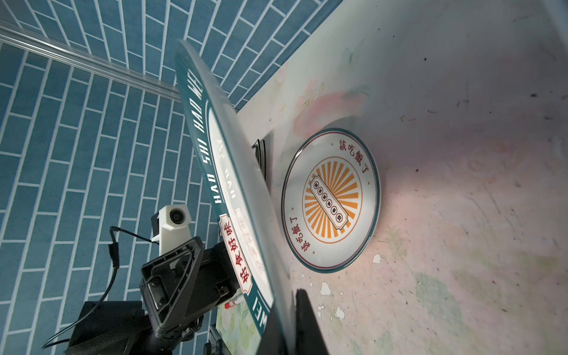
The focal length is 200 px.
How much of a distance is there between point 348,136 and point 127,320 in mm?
340

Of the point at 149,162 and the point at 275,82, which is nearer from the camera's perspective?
the point at 275,82

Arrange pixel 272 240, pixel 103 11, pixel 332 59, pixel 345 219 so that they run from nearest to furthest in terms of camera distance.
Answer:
pixel 272 240
pixel 345 219
pixel 332 59
pixel 103 11

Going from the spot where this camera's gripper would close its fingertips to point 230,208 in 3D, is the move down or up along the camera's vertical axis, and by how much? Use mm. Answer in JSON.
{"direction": "up", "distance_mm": 35}

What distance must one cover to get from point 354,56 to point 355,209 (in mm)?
226

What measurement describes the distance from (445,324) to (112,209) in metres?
0.761

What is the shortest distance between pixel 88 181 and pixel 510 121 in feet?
2.729

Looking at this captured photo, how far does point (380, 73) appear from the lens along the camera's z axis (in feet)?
0.892

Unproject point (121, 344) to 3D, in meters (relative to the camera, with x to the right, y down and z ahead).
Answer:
(-0.181, 0.159, 0.214)

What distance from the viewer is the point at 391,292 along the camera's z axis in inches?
8.88

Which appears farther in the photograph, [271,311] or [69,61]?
[69,61]

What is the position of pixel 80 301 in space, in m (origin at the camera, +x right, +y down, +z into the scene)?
(-0.544, 0.282, 0.520)

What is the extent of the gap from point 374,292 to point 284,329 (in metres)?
0.222

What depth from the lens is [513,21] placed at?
173 millimetres

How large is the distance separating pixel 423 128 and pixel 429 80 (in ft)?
0.166

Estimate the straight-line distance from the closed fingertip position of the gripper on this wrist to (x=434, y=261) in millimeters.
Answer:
178

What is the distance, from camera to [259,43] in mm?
491

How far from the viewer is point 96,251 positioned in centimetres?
54.7

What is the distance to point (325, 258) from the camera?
294mm

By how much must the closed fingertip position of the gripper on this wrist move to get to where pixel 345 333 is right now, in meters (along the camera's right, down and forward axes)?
(0.077, 0.133, 0.172)

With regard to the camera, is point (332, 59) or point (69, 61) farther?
point (69, 61)

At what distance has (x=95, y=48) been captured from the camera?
1.776 ft

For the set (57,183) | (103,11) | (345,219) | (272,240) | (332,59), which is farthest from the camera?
(57,183)

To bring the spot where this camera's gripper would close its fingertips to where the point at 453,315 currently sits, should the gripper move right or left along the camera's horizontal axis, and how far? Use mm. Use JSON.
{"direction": "right", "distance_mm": 149}

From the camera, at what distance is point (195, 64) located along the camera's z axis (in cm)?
8.2

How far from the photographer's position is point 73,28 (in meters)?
0.484

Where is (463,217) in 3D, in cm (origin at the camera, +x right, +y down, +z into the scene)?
(15.9, 2.6, 18.3)
